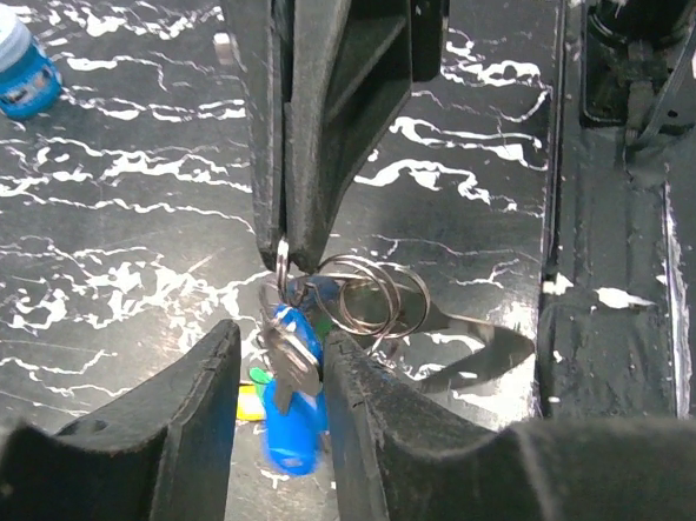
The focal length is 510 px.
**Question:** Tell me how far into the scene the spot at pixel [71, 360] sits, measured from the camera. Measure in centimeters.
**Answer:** Approximately 32.1 centimeters.

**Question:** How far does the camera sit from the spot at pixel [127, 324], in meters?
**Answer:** It's roughly 0.331 meters from the lens.

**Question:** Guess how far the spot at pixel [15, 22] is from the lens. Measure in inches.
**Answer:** Approximately 15.2 inches.

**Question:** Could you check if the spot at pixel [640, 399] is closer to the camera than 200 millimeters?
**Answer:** no

